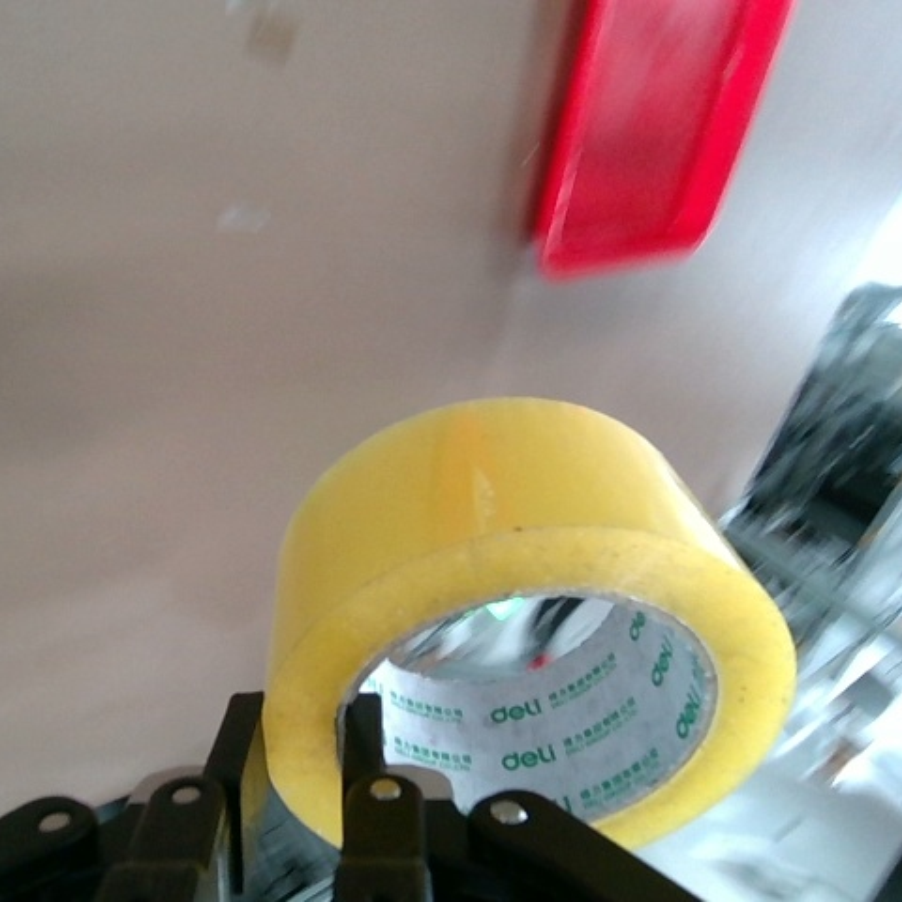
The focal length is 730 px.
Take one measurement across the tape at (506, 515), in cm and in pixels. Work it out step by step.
Physical size ≈ 9.9 cm
Opposite edges: (274, 619), (783, 625)
Size in pixels = √((783 − 274)² + (625 − 619)²) = 509 px
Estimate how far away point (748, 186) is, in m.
0.837
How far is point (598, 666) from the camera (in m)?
0.195
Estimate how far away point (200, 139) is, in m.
0.462
